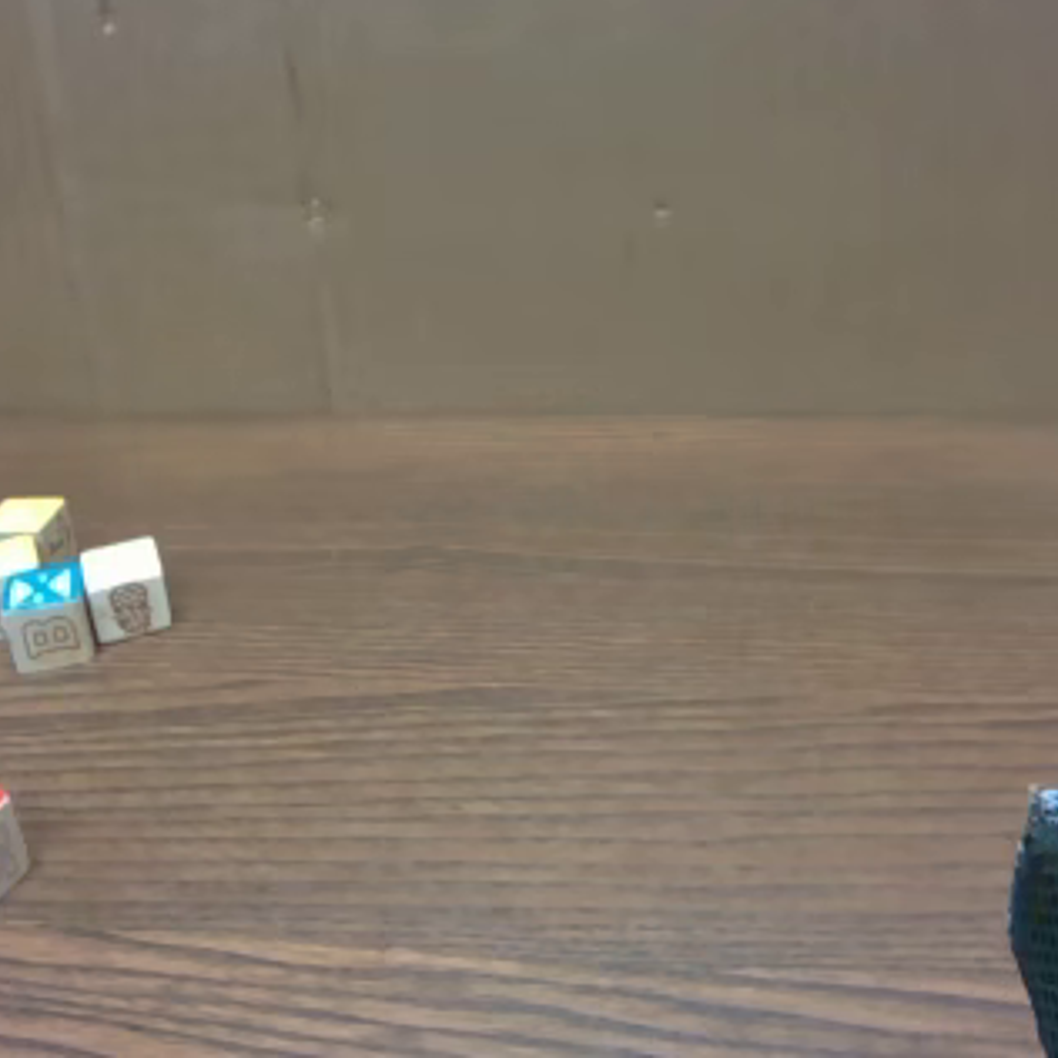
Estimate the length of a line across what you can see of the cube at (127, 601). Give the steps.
Physical size ≈ 3.9 cm
Endpoints: (115, 543), (135, 635)
Size in the image = sqrt((135 - 115)^2 + (635 - 543)^2) = 94 px
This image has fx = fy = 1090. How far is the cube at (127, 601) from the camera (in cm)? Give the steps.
Distance from the camera = focal length * physical size / size in the image = 1090 * 3.9 / 94 = 45.2 cm
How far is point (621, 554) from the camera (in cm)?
49.3
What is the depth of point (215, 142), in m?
0.588
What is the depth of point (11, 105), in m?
0.595
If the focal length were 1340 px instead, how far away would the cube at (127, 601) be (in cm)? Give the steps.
Distance from the camera = focal length * physical size / size in the image = 1340 * 3.9 / 94 = 55.6 cm
